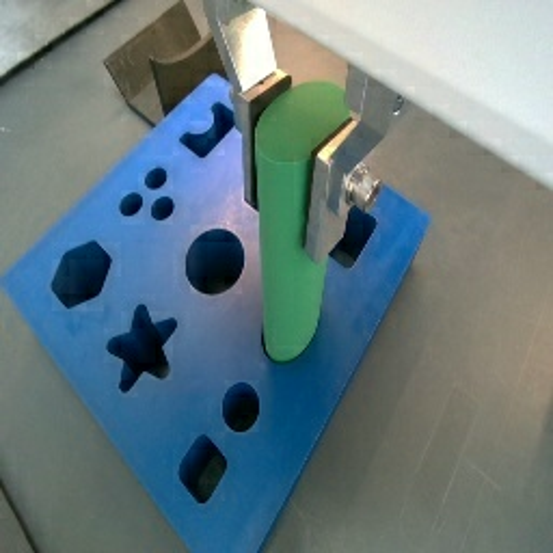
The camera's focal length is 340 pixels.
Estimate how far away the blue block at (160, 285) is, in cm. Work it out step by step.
Real size ≈ 23.0 cm
Edges: (62, 221), (337, 400)
Apparent size = √((337 - 62)² + (400 - 221)²) = 328 px
Distance = focal length × real size / apparent size = 340 × 23.0 / 328 = 23.8 cm
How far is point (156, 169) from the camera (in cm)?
28.7
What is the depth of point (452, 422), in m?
0.247
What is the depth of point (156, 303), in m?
0.234
